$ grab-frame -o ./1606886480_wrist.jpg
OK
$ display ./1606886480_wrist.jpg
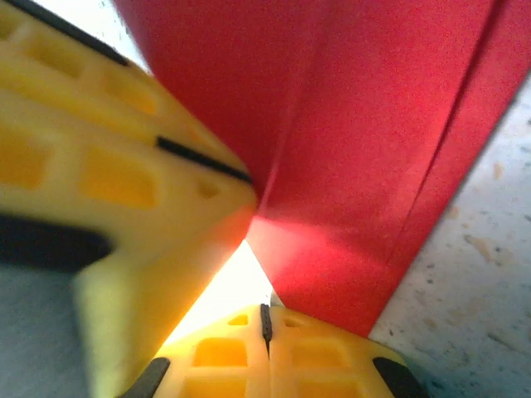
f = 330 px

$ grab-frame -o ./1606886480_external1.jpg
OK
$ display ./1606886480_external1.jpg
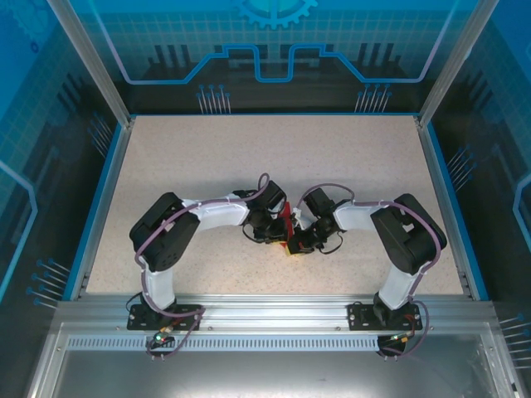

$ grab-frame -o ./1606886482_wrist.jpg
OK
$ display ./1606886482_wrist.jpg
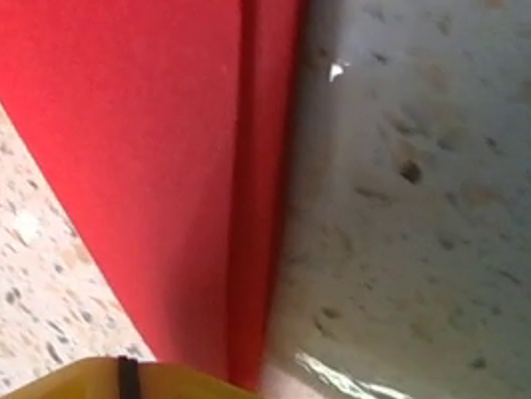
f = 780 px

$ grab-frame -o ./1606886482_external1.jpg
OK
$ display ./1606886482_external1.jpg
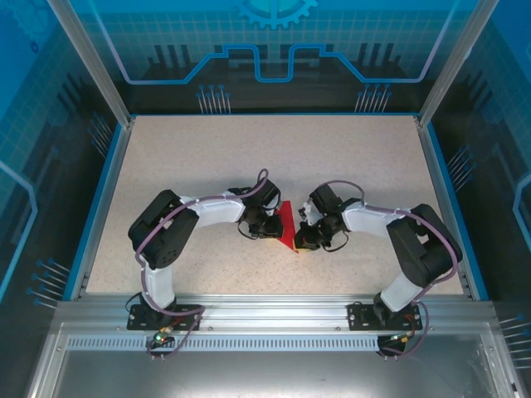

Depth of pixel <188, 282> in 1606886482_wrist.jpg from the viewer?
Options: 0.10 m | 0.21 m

0.10 m

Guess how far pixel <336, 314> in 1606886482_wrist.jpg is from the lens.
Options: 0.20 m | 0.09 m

0.09 m

